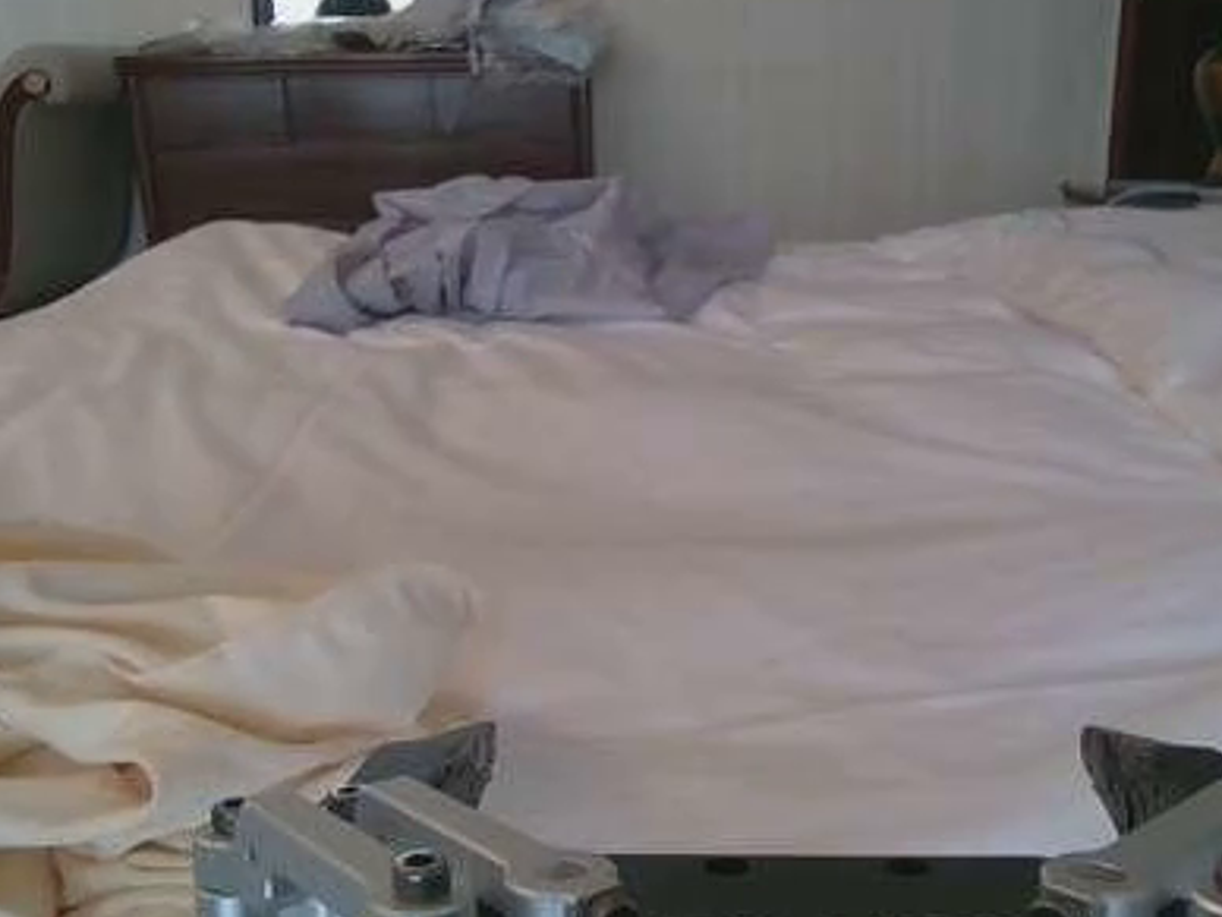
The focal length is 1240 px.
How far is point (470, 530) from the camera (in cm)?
70.2
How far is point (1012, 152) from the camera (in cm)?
373.9
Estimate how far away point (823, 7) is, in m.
3.561
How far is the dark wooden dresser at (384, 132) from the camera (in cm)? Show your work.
Physical size: about 111.9 cm
Edge pixels: (138, 148), (588, 120)
Size in the image = sqrt((588 - 138)^2 + (148 - 120)^2) = 451 px
Distance = focal length * physical size / size in the image = 1240 * 111.9 / 451 = 307.7 cm
